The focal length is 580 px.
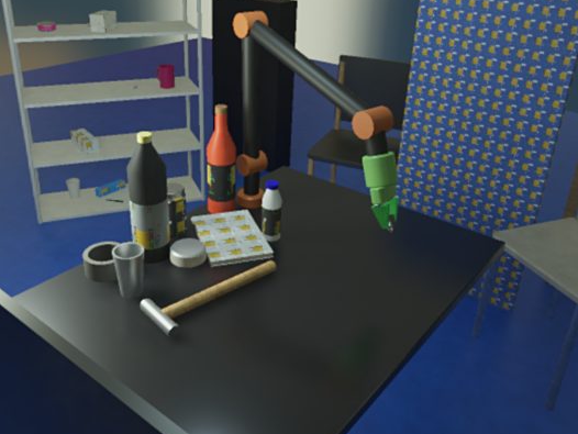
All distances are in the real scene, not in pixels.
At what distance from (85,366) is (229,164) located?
0.81m

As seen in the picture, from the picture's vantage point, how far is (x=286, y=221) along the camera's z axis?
1.57 metres

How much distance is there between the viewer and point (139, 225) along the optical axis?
1.32 meters

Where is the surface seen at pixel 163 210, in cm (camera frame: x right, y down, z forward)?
(-29.1, -1.5, 131.9)

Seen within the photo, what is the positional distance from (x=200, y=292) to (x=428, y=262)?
22.24 inches

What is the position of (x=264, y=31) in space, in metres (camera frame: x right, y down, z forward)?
(-0.060, -0.452, 1.378)

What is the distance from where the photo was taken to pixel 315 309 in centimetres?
124.4

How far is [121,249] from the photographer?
1234 millimetres

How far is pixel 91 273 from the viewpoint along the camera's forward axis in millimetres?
1282

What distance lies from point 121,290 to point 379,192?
590 millimetres

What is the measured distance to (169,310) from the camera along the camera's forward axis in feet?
3.86

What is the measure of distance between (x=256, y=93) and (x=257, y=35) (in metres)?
0.16

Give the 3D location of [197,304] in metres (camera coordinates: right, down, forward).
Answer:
(-0.193, 0.184, 1.216)

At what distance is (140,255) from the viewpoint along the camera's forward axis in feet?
3.93

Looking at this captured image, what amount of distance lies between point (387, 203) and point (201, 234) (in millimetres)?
494

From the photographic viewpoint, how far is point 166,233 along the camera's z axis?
1356 millimetres

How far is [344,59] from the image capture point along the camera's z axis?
9.396 feet

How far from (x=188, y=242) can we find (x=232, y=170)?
25.7cm
